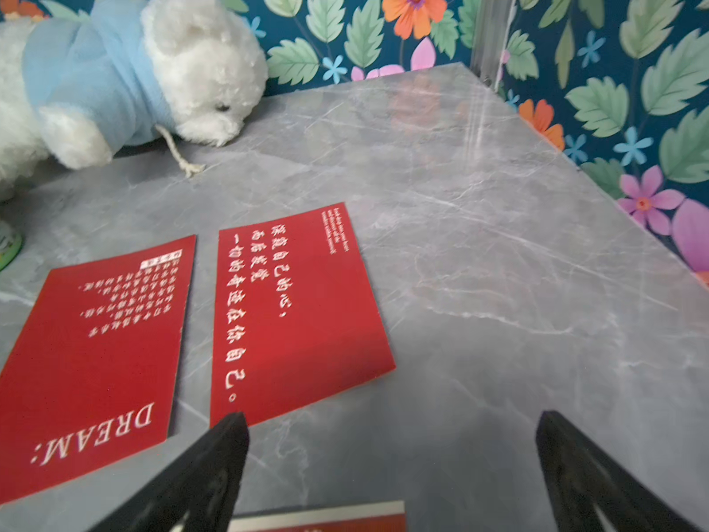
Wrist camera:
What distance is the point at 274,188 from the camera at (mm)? About 278mm.
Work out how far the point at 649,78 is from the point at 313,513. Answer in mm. About 394mm.
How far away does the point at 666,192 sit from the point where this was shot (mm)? About 240mm.
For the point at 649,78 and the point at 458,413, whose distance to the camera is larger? The point at 649,78.
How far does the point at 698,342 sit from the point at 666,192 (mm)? About 151mm.
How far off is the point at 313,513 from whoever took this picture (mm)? About 134mm.
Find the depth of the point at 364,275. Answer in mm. About 207mm.
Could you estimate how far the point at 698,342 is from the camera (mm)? About 158mm.
